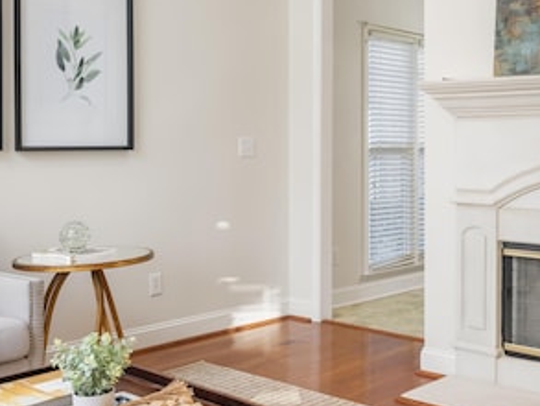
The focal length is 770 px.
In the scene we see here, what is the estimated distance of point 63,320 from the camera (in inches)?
165

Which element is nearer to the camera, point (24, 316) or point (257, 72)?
point (24, 316)

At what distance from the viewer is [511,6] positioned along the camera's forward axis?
3308 millimetres

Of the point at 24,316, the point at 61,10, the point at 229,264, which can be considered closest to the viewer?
the point at 24,316

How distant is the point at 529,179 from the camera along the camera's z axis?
3338mm

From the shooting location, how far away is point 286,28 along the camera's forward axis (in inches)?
200

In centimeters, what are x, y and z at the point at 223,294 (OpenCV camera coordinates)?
(-27, 55, 487)

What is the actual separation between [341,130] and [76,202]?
2.18 metres

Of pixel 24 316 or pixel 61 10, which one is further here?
pixel 61 10

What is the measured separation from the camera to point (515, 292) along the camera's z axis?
3.49 meters

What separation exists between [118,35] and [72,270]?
143 centimetres

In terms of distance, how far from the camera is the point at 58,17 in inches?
160

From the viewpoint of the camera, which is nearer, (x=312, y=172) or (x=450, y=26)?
(x=450, y=26)

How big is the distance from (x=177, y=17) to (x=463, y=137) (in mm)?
1904

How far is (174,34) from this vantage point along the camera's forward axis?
179 inches

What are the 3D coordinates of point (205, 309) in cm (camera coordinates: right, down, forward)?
(-37, 63, 478)

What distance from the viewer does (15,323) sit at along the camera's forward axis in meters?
3.18

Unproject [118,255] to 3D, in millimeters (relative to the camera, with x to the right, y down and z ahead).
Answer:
(-689, 238, 3759)

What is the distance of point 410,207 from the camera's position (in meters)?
6.30

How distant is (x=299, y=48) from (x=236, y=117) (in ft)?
2.11

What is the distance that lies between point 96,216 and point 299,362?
132 cm

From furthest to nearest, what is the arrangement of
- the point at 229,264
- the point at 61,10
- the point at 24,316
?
1. the point at 229,264
2. the point at 61,10
3. the point at 24,316

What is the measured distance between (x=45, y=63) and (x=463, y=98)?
2.09 m
